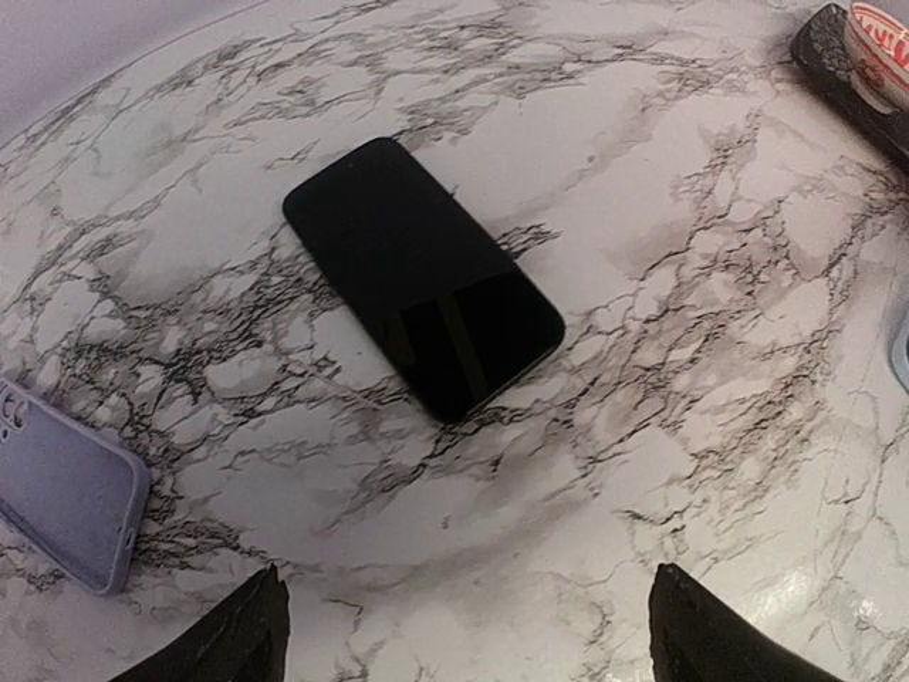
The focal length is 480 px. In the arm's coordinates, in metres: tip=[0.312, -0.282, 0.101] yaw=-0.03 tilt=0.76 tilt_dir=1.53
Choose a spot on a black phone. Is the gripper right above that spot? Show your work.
Black phone: pixel (446, 304)
Going straight down, the gripper lands at: (467, 558)
Offset right in the image ≈ -0.007 m
Offset up in the image ≈ 0.107 m
Image right, in the arm's axes = (cos(yaw), sin(yaw)) = (cos(-0.03), sin(-0.03)) = (1.000, -0.030)
Image up, in the arm's axes = (-sin(yaw), cos(yaw)) = (0.030, 1.000)
Move = offset right × image right + offset up × image up = -0.007 × (1.000, -0.030) + 0.107 × (0.030, 1.000) = (-0.004, 0.107) m
New position = tip + move = (0.312, -0.282) + (-0.004, 0.107) = (0.308, -0.175) m
Distance to move = √((-0.004)² + 0.107²) = 0.107 m
Lined up (within 0.02 m)? 0.107 ≥ 0.02, so no
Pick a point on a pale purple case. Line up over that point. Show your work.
Pale purple case: pixel (74, 490)
Going straight down, the gripper lands at: (467, 558)
Offset right in the image ≈ -0.206 m
Offset up in the image ≈ 0.015 m
Image right, in the arm's axes = (cos(yaw), sin(yaw)) = (cos(-0.03), sin(-0.03)) = (1.000, -0.030)
Image up, in the arm's axes = (-sin(yaw), cos(yaw)) = (0.030, 1.000)
Move = offset right × image right + offset up × image up = -0.206 × (1.000, -0.030) + 0.015 × (0.030, 1.000) = (-0.206, 0.021) m
New position = tip + move = (0.312, -0.282) + (-0.206, 0.021) = (0.106, -0.261) m
Distance to move = √((-0.206)² + 0.021²) = 0.207 m
Lined up to begin with (within 0.02 m)? 0.207 ≥ 0.02, so no
